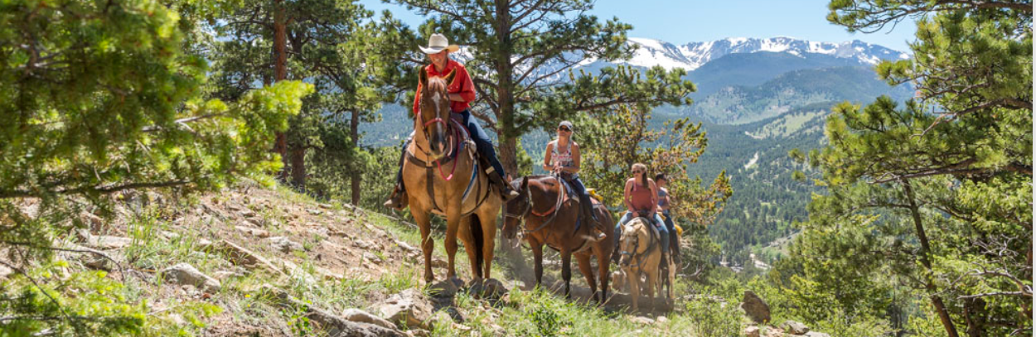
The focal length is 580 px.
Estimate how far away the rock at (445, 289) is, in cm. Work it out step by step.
Edges: (426, 291), (464, 285)
Real span ≈ 40.2 cm
Span in pixels = √((464 - 426)² + (291 - 285)²) = 38 px
Depth = focal length · real span / span in pixels = 580 · 40.2 / 38 = 613.6 cm
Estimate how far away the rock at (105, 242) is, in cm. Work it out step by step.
Edges: (85, 241), (133, 241)
Real span ≈ 35.8 cm
Span in pixels = 133 - 85 = 48 px
Depth = focal length · real span / span in pixels = 580 · 35.8 / 48 = 432.6 cm
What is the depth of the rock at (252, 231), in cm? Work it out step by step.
Edges: (234, 227), (269, 235)
Real span ≈ 41.2 cm
Span in pixels = √((269 - 234)² + (235 - 227)²) = 36 px
Depth = focal length · real span / span in pixels = 580 · 41.2 / 36 = 663.8 cm
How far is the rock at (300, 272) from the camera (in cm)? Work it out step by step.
Edges: (280, 261), (316, 282)
Real span ≈ 36.3 cm
Span in pixels = √((316 - 280)² + (282 - 261)²) = 42 px
Depth = focal length · real span / span in pixels = 580 · 36.3 / 42 = 501.3 cm
